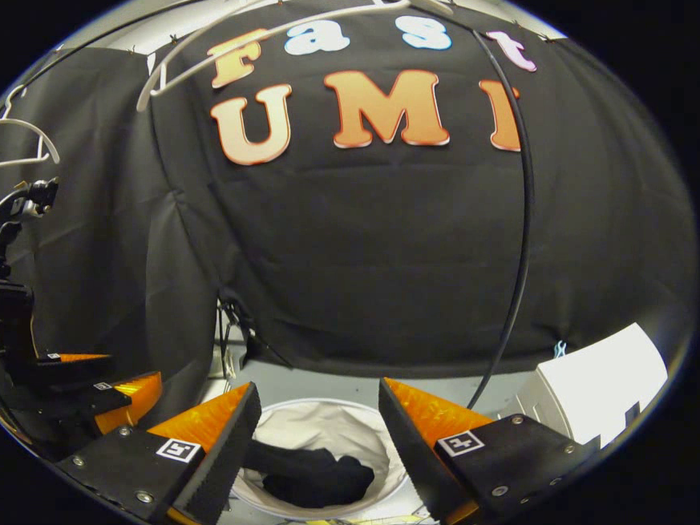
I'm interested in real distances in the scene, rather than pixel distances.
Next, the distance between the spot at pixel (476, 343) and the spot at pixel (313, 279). 28.6 in
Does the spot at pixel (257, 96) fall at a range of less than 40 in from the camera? yes
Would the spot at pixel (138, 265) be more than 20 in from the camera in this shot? yes
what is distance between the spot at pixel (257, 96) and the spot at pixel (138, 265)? 32.8 in
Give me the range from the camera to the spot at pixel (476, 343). 36.1 in
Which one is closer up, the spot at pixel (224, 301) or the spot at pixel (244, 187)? the spot at pixel (244, 187)
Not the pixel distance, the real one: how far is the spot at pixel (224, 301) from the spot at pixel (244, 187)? 21.6 in
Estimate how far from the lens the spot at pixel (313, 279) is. 36.1 in
